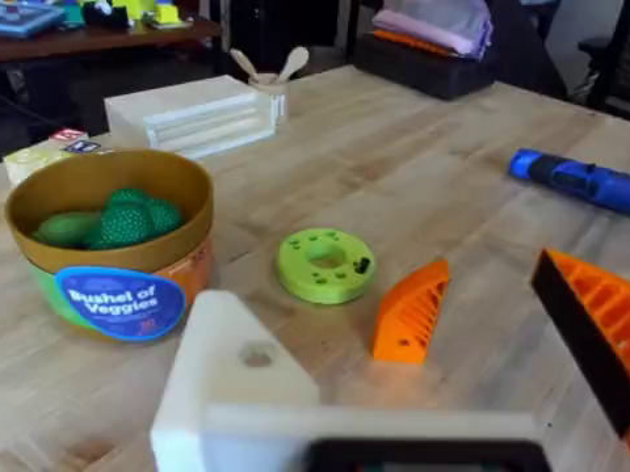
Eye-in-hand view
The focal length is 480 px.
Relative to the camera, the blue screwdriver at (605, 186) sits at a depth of 0.557 m.
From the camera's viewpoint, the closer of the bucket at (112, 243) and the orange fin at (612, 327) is the orange fin.
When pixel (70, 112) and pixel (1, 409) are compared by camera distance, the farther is pixel (70, 112).
